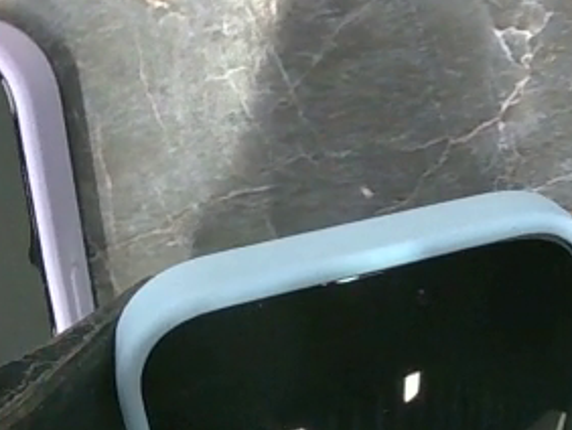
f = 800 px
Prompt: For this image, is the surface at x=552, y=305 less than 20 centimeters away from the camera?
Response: yes

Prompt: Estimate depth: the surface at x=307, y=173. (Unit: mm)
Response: 151 millimeters

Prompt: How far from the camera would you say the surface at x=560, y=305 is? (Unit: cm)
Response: 12.4 centimeters

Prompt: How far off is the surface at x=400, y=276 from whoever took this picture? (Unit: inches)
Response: 4.6 inches

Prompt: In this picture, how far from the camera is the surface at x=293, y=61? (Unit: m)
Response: 0.144 meters

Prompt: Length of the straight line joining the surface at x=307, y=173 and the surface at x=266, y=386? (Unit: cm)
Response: 4.7 centimeters

